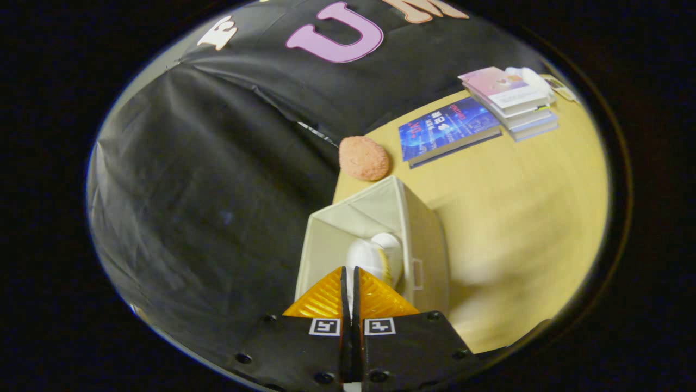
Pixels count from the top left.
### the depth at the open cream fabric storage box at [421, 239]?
201 mm.

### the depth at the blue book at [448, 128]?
371 mm.

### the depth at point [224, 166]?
514 mm.

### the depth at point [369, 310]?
87 mm.

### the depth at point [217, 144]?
501 mm.

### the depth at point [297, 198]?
700 mm.

